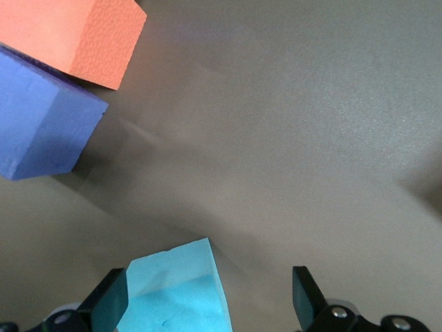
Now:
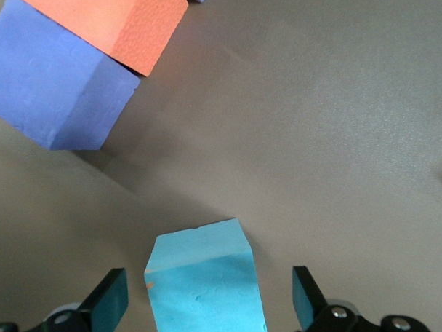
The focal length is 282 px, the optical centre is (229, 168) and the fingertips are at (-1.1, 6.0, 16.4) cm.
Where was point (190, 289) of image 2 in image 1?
[156, 315]
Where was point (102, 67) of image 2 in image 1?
[60, 99]
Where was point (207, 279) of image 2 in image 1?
[172, 305]
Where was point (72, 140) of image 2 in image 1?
[36, 168]
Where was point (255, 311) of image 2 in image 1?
[221, 331]
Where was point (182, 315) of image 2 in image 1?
out of view
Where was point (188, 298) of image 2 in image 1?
[155, 324]
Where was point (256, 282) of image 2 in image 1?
[219, 304]
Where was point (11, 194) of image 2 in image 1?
out of view
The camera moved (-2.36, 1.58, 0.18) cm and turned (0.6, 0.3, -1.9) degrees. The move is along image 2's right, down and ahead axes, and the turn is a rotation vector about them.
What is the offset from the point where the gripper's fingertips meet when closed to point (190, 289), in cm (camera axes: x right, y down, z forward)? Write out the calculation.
Same point in image 1: (156, 315)
Lens distortion: small
Corrected for the turn = (156, 315) rotated by (-0.6, -0.3, 1.9) degrees = (149, 316)
Disparity in x = 149 - 190 = -41 px
Pixels from centre = 149 - 229 = -80 px
Depth = (focal length * move right - pixels from centre * move ahead) / disparity = (282 * (-2.36) - (-80) * 0.18) / (-41) = (-665.52 - (-14.4)) / (-41) = -651.12 / (-41) = 15.9 cm
Right of the camera = (x - centre x) * depth / focal length = (190 - 229) * 15.9 / 282 = -2.2 cm
Down from the camera = (y - centre y) * depth / focal length = (289 - 168) * 15.9 / 282 = 6.8 cm
Offset = (right, down, depth) - fingertips = (-2.2, 6.8, 15.9) - (-1.1, 6.0, 16.4) = (-1.1, 0.8, -0.5) cm
Between the fingers? yes
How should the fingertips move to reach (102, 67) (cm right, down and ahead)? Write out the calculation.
Same point in image 1: (60, 99)
Lens distortion: small
Corrected for the turn = (60, 99) rotated by (-0.6, -0.3, 1.9) degrees = (61, 96)
Disparity in x = 61 - 102 = -41 px
Pixels from centre = 61 - 229 = -168 px
Depth = (focal length * move right - pixels from centre * move ahead) / disparity = (282 * (-2.36) - (-168) * 0.18) / (-41) = (-665.52 - (-30.24)) / (-41) = -635.28 / (-41) = 15.5 cm
Right of the camera = (x - centre x) * depth / focal length = (102 - 229) * 15.5 / 282 = -7.0 cm
Down from the camera = (y - centre y) * depth / focal length = (67 - 168) * 15.5 / 282 = -5.6 cm
Offset = (right, down, depth) - fingertips = (-7.0, -5.6, 15.5) - (-1.1, 6.0, 16.4) = (-5.9, -11.6, -0.9) cm
Between the fingers? no
